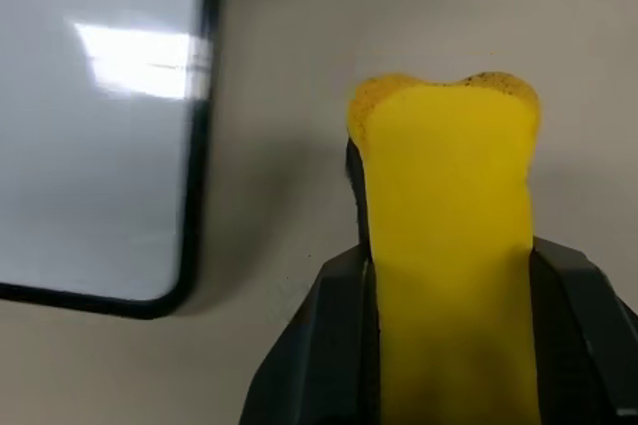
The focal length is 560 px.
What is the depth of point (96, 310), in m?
0.14
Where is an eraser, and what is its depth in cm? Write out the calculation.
Position in the image: (446, 268)
Endpoints: (375, 277), (528, 272)
Size in pixels = sqrt((528 - 375)^2 + (277 - 272)^2) = 153 px
Actual size ≈ 2.5 cm
Distance from the camera = focal length * actual size / size in pixels = 560 * 2.5 / 153 = 9.2 cm
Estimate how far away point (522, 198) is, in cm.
9.5
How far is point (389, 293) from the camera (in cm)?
8.8
